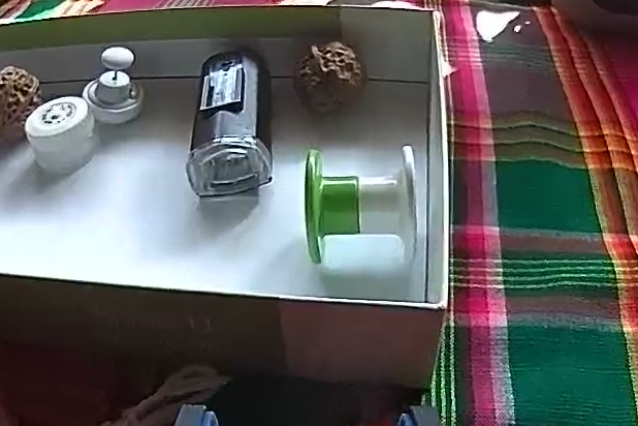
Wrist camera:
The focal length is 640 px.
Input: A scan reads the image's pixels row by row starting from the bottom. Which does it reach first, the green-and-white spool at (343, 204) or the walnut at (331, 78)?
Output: The green-and-white spool.
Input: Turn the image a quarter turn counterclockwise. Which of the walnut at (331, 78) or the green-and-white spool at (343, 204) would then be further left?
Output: The walnut.
